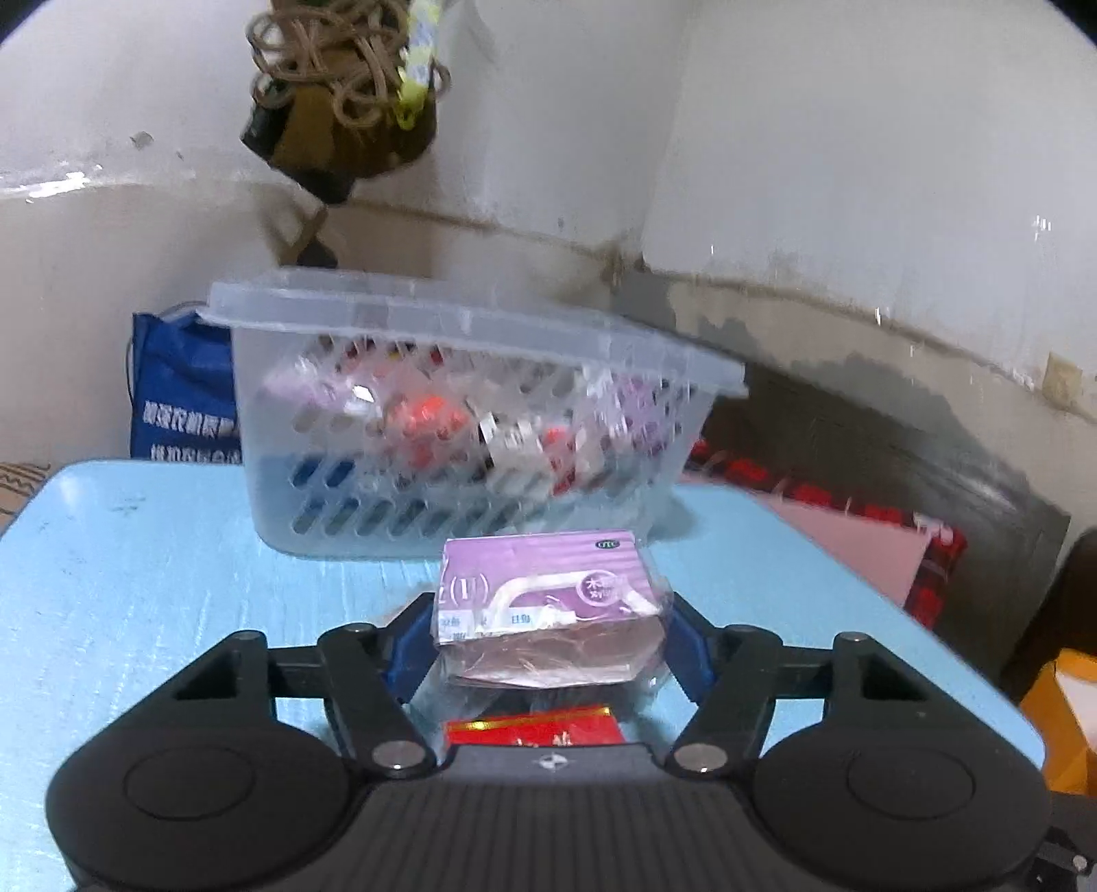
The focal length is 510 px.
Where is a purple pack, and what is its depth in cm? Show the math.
Pixel: (550, 608)
Edges: (434, 617), (664, 604)
Size in pixels = sqrt((664 - 434)**2 + (617 - 604)**2) = 230 px
Actual size ~ 6.3 cm
Depth = focal length * actual size / size in pixels = 510 * 6.3 / 230 = 14.0 cm
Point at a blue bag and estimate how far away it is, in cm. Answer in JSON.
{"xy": [184, 401], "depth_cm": 59.0}
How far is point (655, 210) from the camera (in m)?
1.229
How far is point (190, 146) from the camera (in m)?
0.517
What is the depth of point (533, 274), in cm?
109.8
